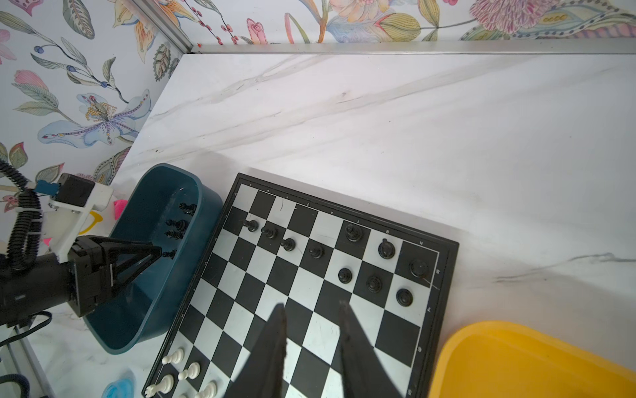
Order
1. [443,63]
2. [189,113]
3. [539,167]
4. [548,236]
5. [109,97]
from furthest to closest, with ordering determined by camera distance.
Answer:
[109,97] → [189,113] → [443,63] → [539,167] → [548,236]

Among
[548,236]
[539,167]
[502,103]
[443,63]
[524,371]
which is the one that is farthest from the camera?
[443,63]

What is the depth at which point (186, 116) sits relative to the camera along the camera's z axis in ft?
1.677

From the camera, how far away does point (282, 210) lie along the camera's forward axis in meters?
0.316

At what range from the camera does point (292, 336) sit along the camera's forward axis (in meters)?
0.257

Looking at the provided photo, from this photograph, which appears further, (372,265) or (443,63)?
(443,63)

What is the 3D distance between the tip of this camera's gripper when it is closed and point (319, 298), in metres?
0.180

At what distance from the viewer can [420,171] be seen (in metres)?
0.284

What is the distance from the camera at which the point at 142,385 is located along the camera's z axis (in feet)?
1.087

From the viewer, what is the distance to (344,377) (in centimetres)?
7.7

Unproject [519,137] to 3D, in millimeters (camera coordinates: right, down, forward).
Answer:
(243, -55, 256)

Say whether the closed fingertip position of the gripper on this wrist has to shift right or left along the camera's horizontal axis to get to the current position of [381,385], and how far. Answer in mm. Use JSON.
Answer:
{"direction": "right", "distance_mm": 19}

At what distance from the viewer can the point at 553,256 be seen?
214 mm

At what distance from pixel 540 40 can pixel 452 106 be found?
0.146 meters

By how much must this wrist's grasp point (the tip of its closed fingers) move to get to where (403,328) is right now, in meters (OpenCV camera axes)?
(0.095, 0.081, 0.127)

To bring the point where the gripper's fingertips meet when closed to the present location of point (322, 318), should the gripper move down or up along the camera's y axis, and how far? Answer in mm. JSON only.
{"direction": "down", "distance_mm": 88}

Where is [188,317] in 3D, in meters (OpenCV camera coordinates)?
(-0.172, 0.172, 0.315)

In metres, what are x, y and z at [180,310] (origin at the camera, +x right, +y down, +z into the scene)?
(-0.188, 0.167, 0.323)

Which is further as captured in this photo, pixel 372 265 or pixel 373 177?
pixel 373 177

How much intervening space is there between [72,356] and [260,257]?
42.6cm

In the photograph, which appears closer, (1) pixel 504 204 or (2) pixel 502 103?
(1) pixel 504 204

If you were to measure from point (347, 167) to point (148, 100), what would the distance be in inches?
24.19

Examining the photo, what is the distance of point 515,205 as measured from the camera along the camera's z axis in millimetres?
237

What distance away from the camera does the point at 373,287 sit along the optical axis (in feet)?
0.745

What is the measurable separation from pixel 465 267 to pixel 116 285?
0.424 meters

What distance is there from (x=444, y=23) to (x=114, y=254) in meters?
0.556

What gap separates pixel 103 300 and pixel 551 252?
49.4cm
